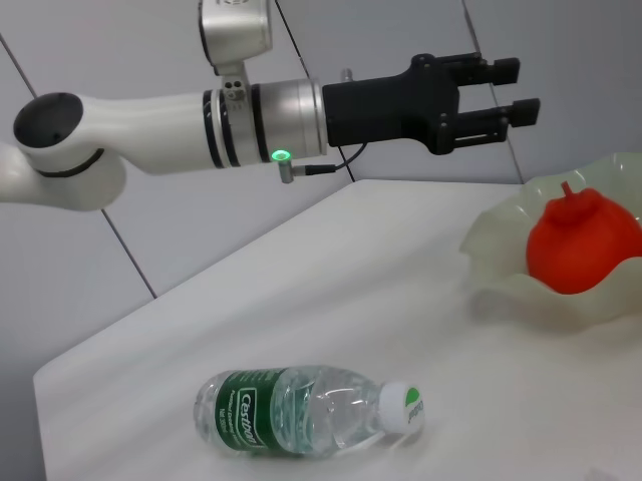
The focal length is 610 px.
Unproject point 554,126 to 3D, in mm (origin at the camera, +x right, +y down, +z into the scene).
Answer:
(248, -126, 669)

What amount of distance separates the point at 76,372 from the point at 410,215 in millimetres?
478

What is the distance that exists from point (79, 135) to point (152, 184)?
50.7 centimetres

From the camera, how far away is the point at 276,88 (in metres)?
0.424

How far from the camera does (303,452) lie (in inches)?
16.46

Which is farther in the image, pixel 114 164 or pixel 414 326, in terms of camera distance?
pixel 414 326

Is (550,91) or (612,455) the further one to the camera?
(550,91)

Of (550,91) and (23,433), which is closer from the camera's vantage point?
(550,91)

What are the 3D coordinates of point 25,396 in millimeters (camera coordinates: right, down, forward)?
(-430, 220, 874)

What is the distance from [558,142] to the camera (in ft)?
2.223

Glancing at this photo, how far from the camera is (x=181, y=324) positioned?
792 millimetres

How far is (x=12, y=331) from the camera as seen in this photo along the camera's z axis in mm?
857

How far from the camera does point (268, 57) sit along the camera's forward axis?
0.997 metres

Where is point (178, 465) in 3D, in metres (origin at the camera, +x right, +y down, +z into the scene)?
(-0.122, 0.183, 0.500)

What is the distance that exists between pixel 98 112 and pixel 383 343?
298mm

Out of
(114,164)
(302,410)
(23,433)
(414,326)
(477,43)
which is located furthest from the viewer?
(23,433)

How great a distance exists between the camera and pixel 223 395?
452 millimetres

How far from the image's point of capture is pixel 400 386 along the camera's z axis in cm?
39.1

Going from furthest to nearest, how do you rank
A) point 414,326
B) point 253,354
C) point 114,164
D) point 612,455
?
point 253,354
point 414,326
point 114,164
point 612,455

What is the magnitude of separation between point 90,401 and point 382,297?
351 millimetres

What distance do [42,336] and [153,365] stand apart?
0.266m

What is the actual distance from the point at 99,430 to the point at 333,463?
1.007ft

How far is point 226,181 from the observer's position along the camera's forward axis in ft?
3.230
